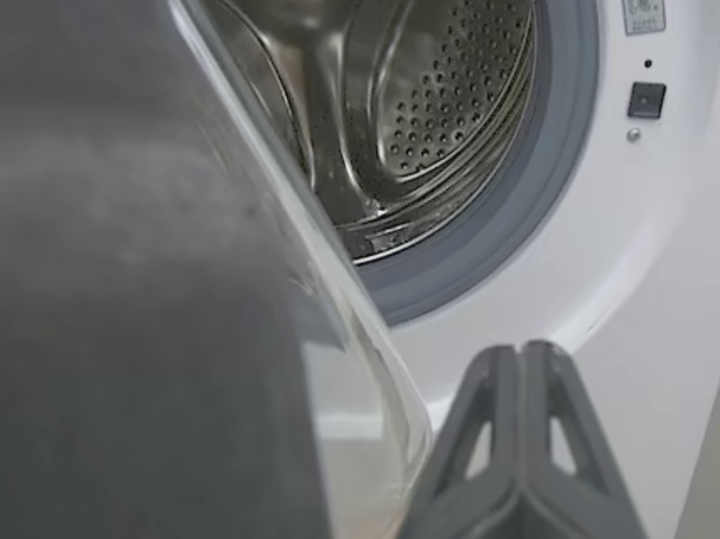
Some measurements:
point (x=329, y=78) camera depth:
873 mm.
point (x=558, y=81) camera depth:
493 mm.
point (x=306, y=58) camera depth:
866 mm.
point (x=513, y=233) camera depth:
537 mm.
